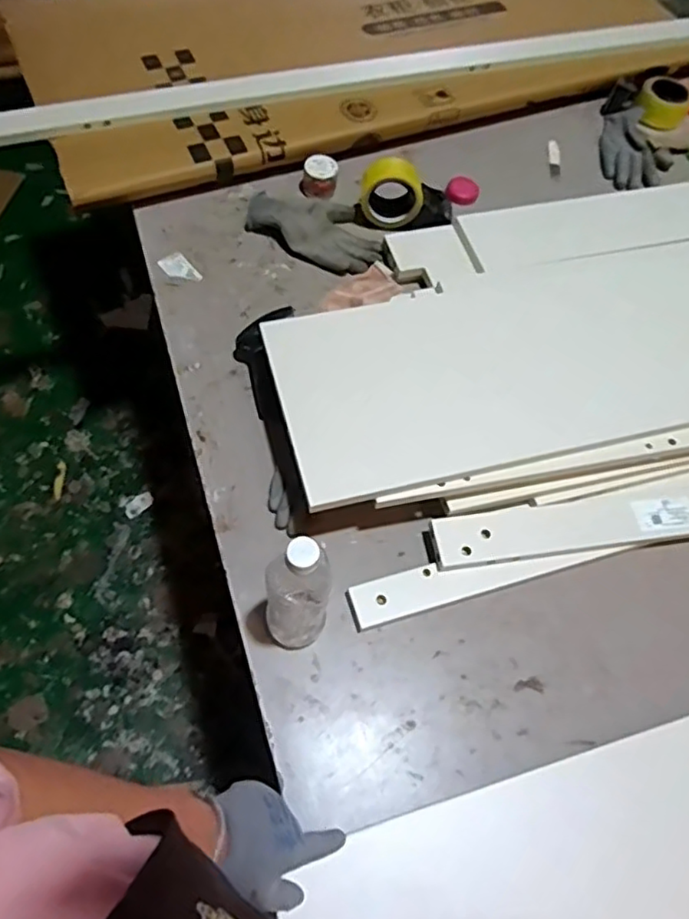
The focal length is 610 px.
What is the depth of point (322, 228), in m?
0.967
